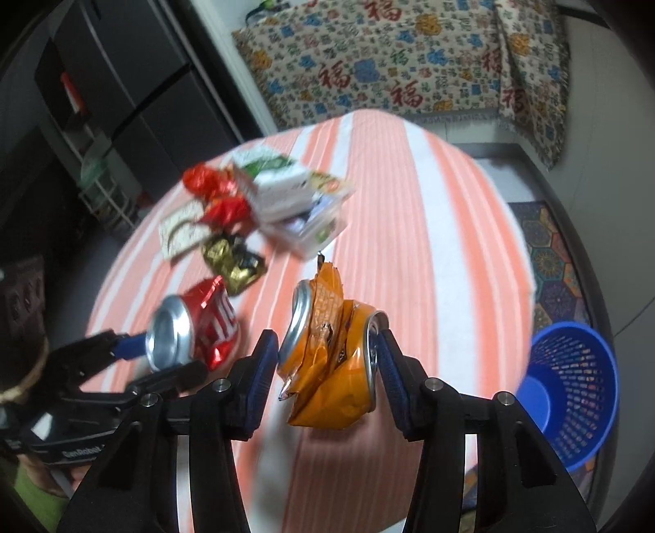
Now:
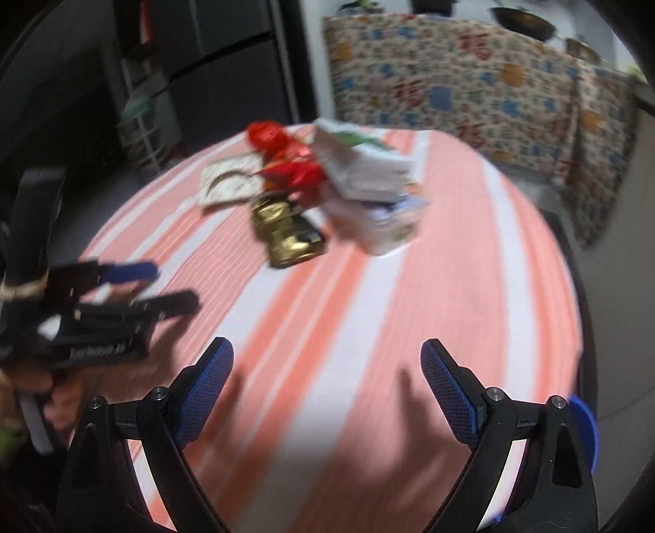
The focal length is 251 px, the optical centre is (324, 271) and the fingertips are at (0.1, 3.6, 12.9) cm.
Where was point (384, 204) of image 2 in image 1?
[300, 214]
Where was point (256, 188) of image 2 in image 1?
[205, 230]
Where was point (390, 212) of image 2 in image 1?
[307, 220]
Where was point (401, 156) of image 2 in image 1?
[303, 166]
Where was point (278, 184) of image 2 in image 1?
[214, 226]
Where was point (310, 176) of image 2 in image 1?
[238, 209]
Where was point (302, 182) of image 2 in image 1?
[233, 217]
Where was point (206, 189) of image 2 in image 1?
[166, 244]
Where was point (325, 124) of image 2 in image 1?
[237, 158]
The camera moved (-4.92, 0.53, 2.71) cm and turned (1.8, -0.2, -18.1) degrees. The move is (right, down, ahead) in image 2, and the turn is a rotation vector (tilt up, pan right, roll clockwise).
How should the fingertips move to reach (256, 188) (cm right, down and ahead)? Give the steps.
In image 1: (205, 230)
Lens distortion: too large to triangulate
Depth by eye ≈ 25.2 cm
Right of the camera ≈ -7.3 cm
Down from the camera ≈ -8.9 cm
From the fingertips = (right, down, depth) - fingertips = (-7.3, -8.9, 25.2) - (0.1, 3.6, 12.9) = (-7.4, -12.5, 12.3) cm
If I closed now, would that point be between the fingertips? no
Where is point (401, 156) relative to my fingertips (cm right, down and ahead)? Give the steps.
In image 1: (303, 166)
Lens distortion: too large to triangulate
Depth by eye ≈ 15.2 cm
Right of the camera ≈ 5.2 cm
Down from the camera ≈ -7.8 cm
From the fingertips = (right, down, depth) - fingertips = (5.2, -7.8, 15.2) - (0.1, 3.6, 12.9) = (5.1, -11.4, 2.3) cm
If I closed now, would that point be between the fingertips? no
